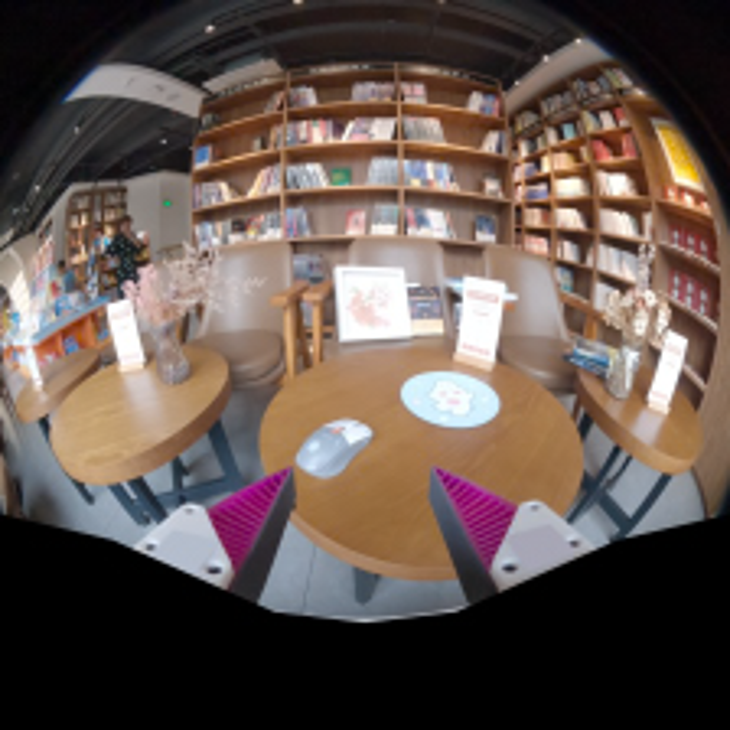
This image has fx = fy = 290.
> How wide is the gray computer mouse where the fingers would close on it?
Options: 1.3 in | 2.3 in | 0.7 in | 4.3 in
2.3 in
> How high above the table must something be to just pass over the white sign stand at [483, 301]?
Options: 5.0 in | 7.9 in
7.9 in
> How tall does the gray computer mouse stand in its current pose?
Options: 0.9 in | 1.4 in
1.4 in
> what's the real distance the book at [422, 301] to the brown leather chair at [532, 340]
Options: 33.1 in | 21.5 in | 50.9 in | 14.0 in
21.5 in
